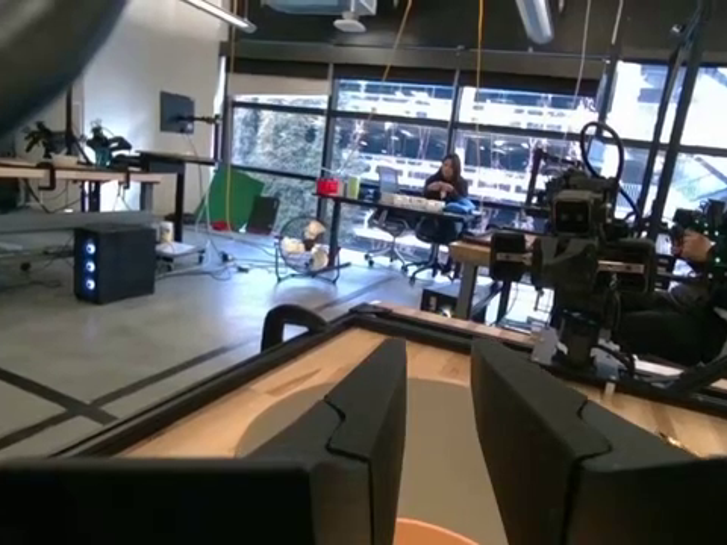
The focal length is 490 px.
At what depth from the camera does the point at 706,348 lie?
1972 millimetres

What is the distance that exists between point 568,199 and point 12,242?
397.1 centimetres

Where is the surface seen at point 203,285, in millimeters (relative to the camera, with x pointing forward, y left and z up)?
(4134, 1305, -107)

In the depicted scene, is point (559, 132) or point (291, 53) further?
point (291, 53)

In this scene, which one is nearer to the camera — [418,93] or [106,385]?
[106,385]

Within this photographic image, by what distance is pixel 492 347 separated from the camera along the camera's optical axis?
0.319ft

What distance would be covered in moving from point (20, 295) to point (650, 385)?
380.8 centimetres

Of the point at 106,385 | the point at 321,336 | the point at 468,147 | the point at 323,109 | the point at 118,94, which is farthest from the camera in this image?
the point at 323,109

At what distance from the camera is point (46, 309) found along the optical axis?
3.19 meters

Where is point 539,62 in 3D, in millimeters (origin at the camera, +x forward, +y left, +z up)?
(4304, -1590, 1887)

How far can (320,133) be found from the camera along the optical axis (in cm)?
515.1

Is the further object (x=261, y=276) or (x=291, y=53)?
(x=291, y=53)

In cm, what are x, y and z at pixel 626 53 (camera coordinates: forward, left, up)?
(401.8, -224.3, 186.8)

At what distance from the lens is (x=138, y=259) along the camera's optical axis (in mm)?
3567

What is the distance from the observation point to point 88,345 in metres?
2.72

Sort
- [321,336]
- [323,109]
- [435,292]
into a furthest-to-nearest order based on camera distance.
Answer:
[323,109]
[435,292]
[321,336]

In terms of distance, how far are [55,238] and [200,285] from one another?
1.07 m

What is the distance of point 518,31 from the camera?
4361 millimetres

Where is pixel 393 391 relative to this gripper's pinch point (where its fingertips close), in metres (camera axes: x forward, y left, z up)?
(-0.030, 0.013, 0.001)

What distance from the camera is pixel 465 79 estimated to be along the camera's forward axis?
15.037ft

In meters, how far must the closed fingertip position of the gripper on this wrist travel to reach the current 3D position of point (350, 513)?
0.07

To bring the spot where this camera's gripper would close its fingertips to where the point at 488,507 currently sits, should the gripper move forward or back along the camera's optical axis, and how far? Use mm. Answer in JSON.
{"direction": "forward", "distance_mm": 303}

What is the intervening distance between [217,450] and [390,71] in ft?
16.16

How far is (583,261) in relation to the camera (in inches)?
21.61

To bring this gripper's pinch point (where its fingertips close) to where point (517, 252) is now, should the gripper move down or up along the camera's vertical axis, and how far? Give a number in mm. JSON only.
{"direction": "up", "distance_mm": 46}

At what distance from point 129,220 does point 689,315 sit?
354.7 centimetres

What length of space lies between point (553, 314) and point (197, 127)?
4.37 m
